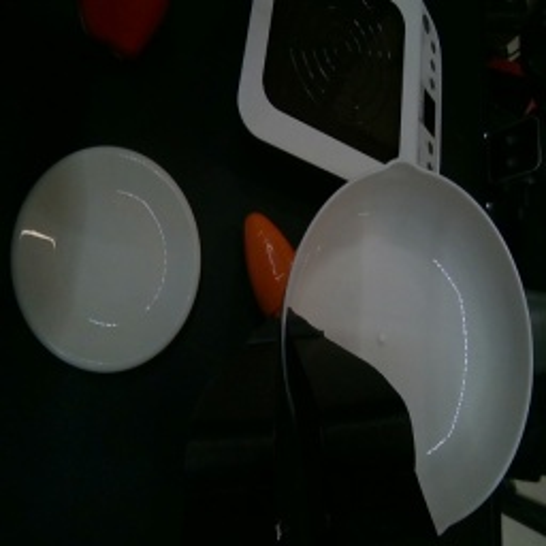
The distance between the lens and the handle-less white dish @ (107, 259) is 177 millimeters.
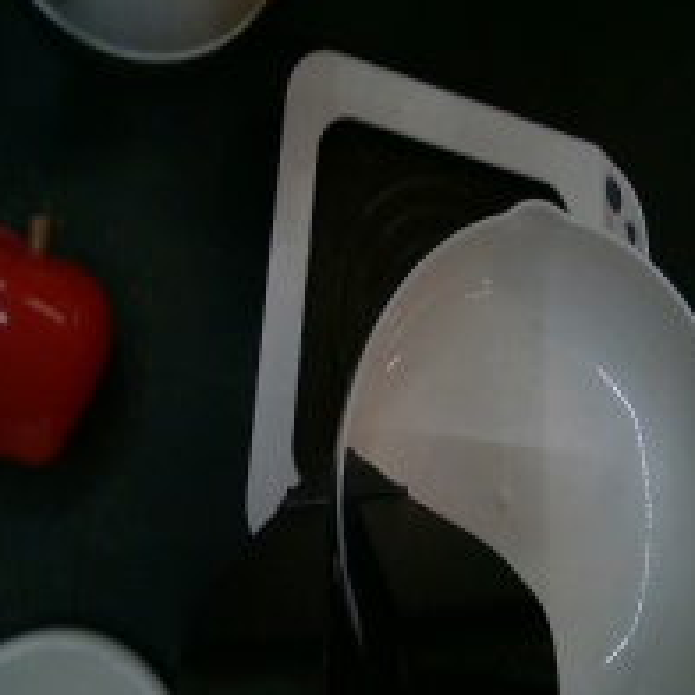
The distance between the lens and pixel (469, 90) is 241 millimeters.
